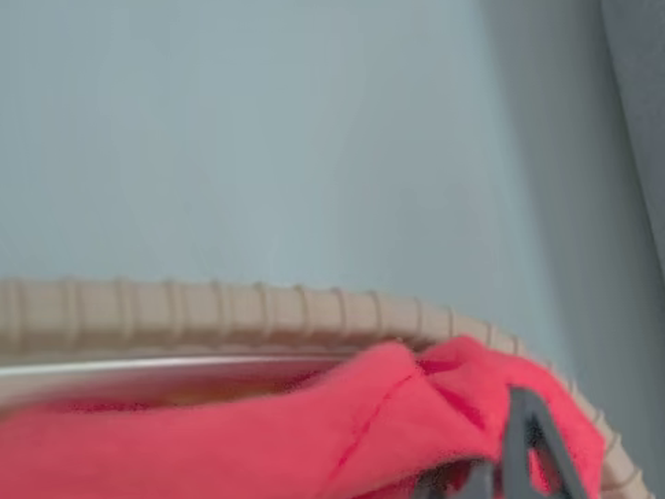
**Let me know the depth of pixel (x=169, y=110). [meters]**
0.302m

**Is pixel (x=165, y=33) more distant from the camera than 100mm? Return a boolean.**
true

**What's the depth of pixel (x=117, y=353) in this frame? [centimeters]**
11.4cm

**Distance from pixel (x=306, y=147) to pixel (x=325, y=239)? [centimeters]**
4.4cm

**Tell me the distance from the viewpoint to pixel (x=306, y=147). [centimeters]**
32.5cm

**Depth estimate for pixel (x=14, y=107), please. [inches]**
10.8in

